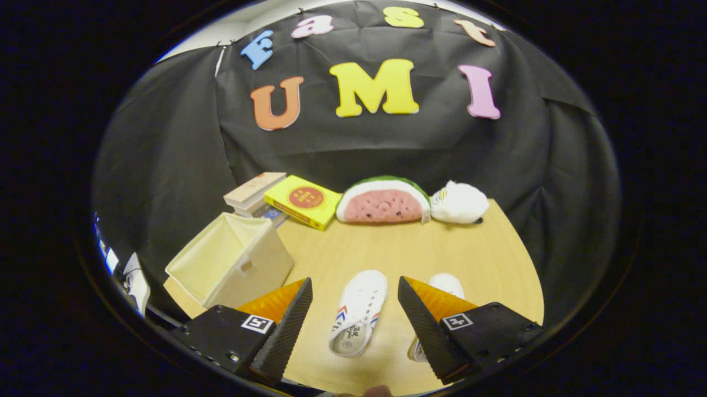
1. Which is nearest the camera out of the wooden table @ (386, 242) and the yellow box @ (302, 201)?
The nearer one is the wooden table.
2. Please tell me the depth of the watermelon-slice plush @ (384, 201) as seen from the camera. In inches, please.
The watermelon-slice plush @ (384, 201) sits about 20.2 inches away.
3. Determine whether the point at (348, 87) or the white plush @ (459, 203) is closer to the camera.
The white plush @ (459, 203).
